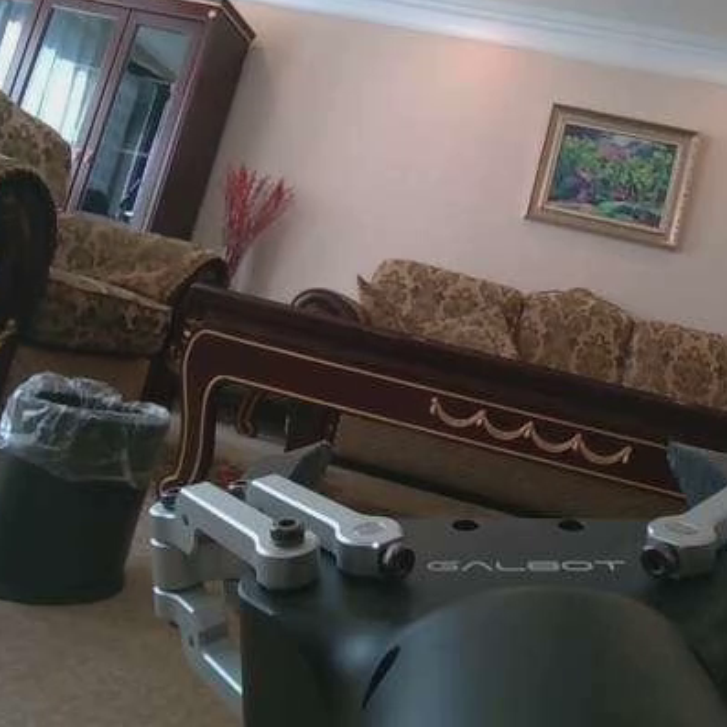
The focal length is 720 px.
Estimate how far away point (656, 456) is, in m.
1.563
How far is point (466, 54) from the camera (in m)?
4.025
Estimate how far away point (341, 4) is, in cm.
415.7
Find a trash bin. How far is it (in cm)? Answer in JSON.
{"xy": [57, 517], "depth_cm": 99.0}
